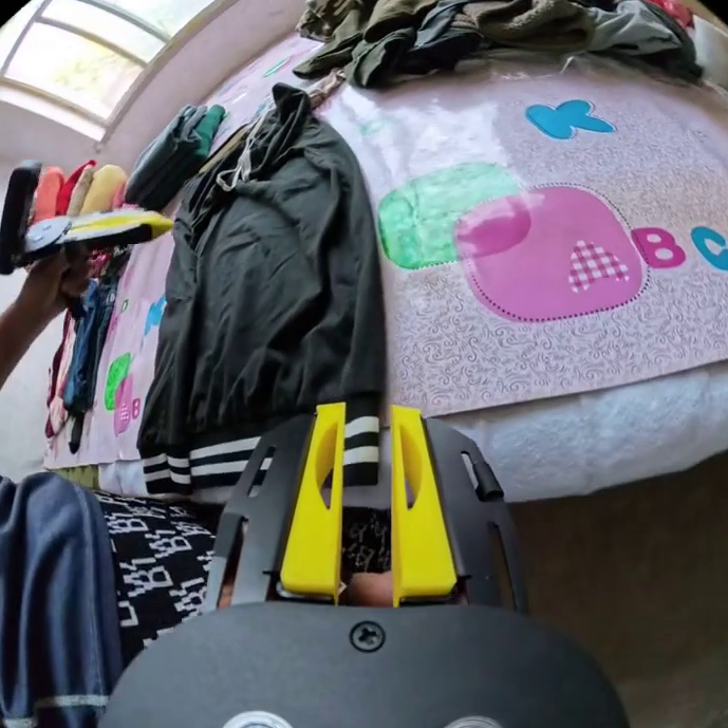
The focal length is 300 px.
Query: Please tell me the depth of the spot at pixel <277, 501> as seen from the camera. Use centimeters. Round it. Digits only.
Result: 7
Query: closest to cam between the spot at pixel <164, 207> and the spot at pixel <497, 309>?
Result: spot at pixel <497, 309>
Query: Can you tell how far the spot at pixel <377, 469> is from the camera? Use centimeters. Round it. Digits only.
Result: 21
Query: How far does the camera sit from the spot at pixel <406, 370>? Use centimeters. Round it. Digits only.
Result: 23
